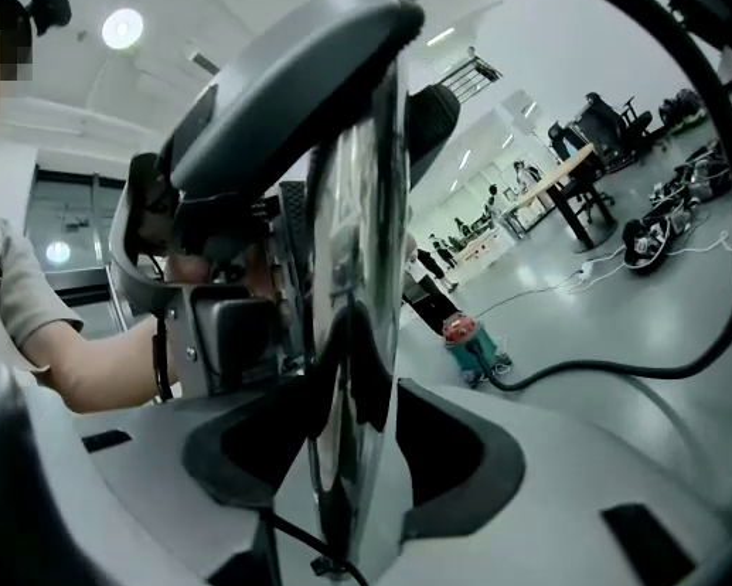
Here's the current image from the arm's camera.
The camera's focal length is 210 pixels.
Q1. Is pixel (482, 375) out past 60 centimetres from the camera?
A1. yep

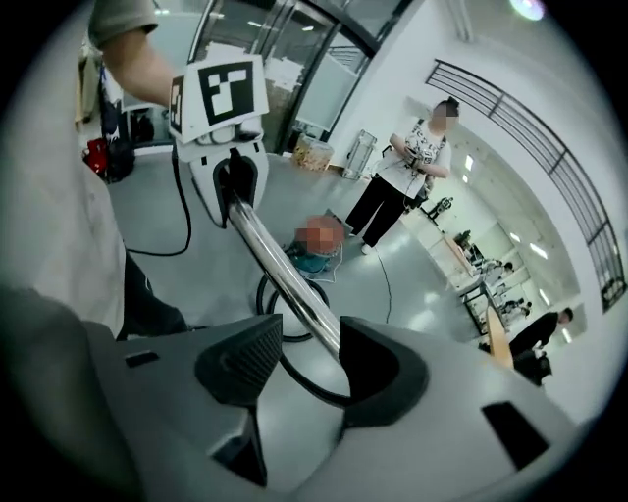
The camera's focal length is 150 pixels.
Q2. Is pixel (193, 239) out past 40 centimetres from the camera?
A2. yep

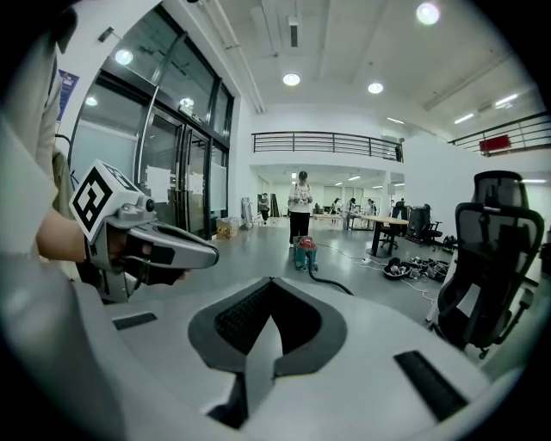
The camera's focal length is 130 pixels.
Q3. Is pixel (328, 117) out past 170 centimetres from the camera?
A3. yep

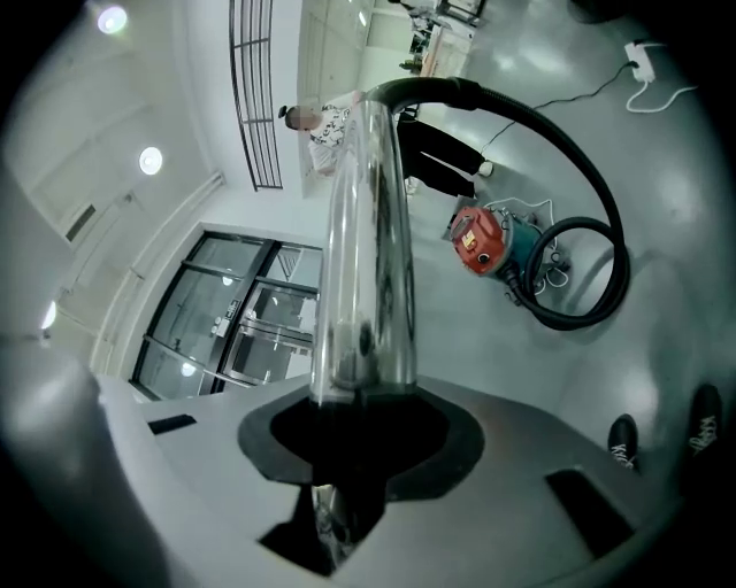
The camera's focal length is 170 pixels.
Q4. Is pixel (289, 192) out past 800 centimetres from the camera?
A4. nope

